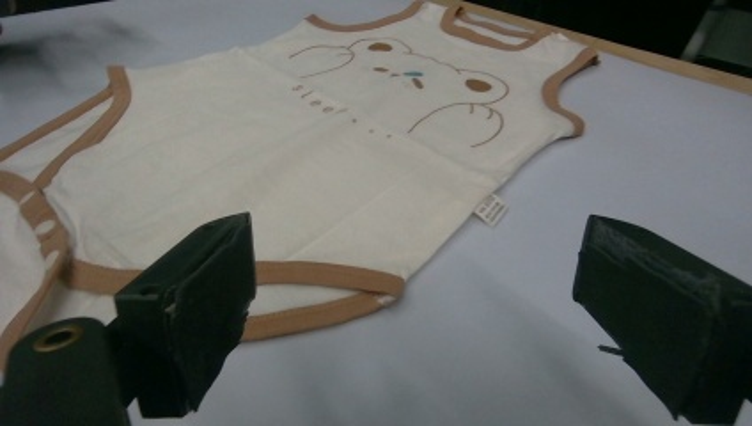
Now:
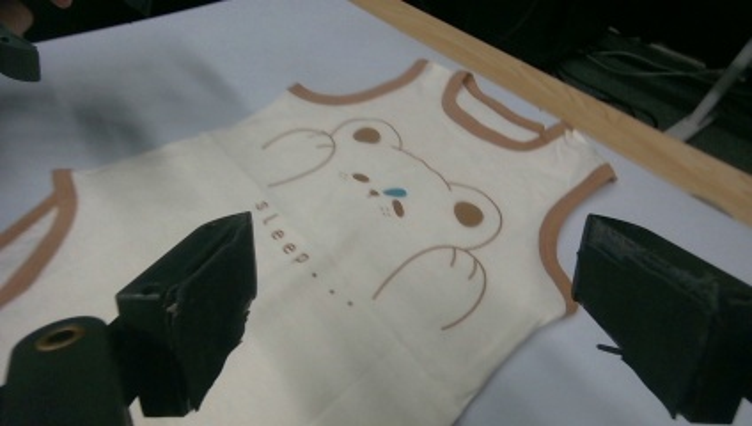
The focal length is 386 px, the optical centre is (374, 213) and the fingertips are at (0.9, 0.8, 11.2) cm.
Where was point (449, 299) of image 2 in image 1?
[474, 130]
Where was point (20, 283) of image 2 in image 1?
[88, 142]
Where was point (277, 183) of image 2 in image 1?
[308, 75]
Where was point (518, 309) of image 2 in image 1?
[534, 131]
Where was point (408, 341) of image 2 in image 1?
[445, 153]
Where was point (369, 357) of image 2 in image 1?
[412, 163]
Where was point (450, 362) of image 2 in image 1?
[483, 163]
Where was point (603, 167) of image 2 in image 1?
[588, 49]
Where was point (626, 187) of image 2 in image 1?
[609, 68]
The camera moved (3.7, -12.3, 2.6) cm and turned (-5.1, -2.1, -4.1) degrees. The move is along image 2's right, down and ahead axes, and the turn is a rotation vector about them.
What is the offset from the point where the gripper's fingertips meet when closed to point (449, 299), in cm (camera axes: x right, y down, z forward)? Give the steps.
Same point in image 1: (474, 130)
Lens distortion: small
Without the rotation = (474, 130) rotated by (5.1, 2.1, 4.1) degrees = (499, 100)
Disparity in y = 100 - 299 = -199 px
Pixels from centre = 100 - 213 = -113 px
Depth = (focal length * move down - pixels from centre * move ahead) / disparity = (386 * (-12.3) - (-113) * 2.6) / (-199) = (-4747.8 - (-293.8)) / (-199) = -4454 / (-199) = 22.4 cm
Right of the camera = (x - centre x) * depth / focal length = (449 - 374) * 22.4 / 386 = 4.4 cm
Down from the camera = (y - centre y) * depth / focal length = (299 - 213) * 22.4 / 386 = 5.0 cm
Offset = (right, down, depth) - fingertips = (4.4, 5.0, 22.4) - (0.9, 0.8, 11.2) = (3.5, 4.2, 11.2) cm
Between the fingers? no
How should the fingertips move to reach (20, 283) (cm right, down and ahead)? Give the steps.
Same point in image 1: (88, 142)
Lens distortion: small
Without the rotation = (88, 142) rotated by (5.1, 2.1, 4.1) degrees = (110, 88)
Disparity in y = 88 - 283 = -195 px
Pixels from centre = 88 - 213 = -125 px
Depth = (focal length * move down - pixels from centre * move ahead) / disparity = (386 * (-12.3) - (-125) * 2.6) / (-195) = (-4747.8 - (-325)) / (-195) = -4422.8 / (-195) = 22.7 cm
Right of the camera ≈ -21.0 cm
Down from the camera ≈ 4.1 cm
Offset = (right, down, depth) - fingertips = (-21.0, 4.1, 22.7) - (0.9, 0.8, 11.2) = (-21.9, 3.3, 11.5) cm
Between the fingers? no
